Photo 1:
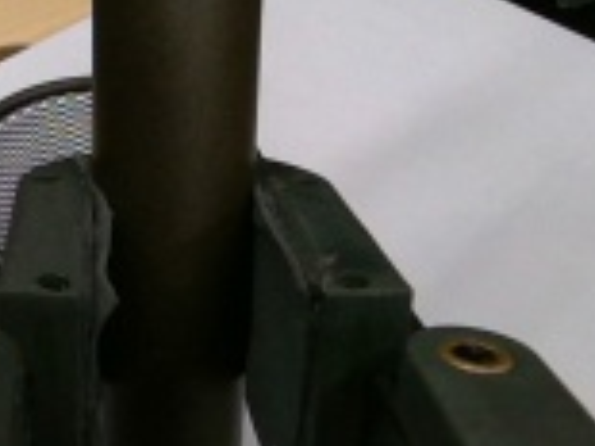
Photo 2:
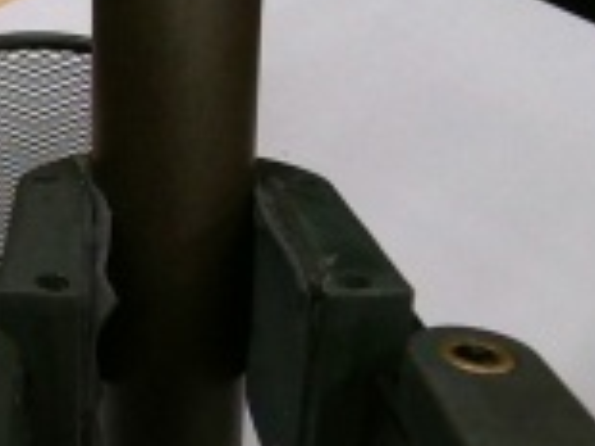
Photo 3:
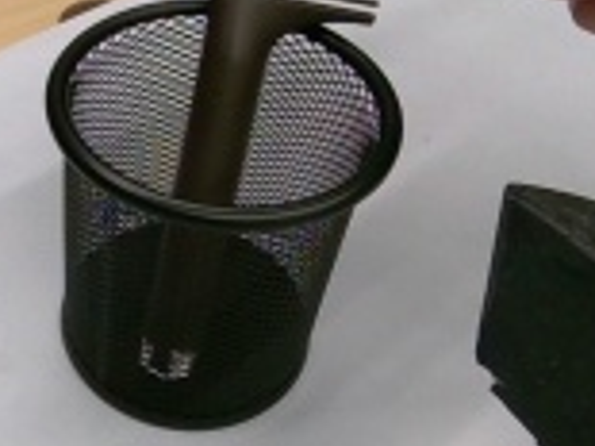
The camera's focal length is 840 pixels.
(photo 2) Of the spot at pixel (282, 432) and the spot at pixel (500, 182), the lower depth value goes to the spot at pixel (282, 432).
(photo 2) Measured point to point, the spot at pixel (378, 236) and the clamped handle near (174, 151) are 263 mm apart.
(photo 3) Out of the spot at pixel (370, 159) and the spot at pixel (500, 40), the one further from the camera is the spot at pixel (500, 40).
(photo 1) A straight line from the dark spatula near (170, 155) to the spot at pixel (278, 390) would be 28 mm long.
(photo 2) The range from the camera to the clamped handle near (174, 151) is 81 mm.
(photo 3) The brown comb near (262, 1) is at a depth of 231 mm.
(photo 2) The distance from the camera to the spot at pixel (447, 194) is 367 mm.
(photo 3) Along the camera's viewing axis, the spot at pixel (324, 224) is 206 mm out.
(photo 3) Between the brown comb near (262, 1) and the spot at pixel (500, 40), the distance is 236 mm.
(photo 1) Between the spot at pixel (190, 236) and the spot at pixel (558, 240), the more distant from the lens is the spot at pixel (558, 240).
